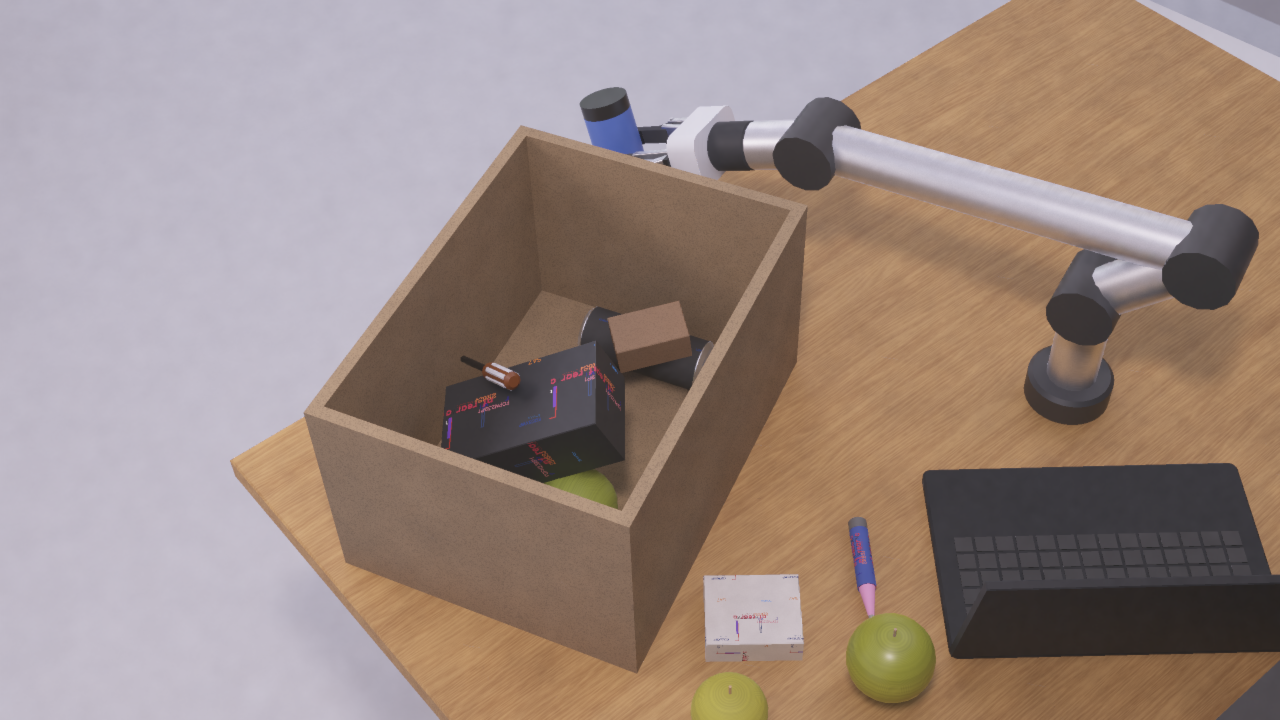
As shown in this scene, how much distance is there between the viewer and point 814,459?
159.1 centimetres

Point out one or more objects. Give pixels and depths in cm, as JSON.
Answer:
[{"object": "box", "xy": [542, 416], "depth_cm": 144.8}]

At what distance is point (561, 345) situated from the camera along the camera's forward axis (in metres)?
1.696

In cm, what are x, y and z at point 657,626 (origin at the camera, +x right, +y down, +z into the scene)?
(1.6, 23.9, 145.5)

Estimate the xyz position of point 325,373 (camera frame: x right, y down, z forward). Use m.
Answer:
(-0.497, 0.021, 2.566)

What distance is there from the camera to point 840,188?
1850mm

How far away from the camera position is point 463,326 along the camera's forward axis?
158.4 cm

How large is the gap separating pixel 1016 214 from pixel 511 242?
0.496 metres

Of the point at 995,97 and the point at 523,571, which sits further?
the point at 995,97

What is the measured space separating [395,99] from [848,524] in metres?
1.744

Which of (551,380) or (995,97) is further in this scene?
(995,97)

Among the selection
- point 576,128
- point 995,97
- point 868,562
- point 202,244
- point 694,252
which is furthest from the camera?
point 576,128

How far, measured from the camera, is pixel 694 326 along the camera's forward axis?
1685 millimetres

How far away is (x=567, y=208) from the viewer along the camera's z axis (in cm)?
163.9

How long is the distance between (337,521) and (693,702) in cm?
36.4

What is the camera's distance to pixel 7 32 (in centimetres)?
318.2

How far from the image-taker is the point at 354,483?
4.623 ft

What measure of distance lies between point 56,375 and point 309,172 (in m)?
0.580
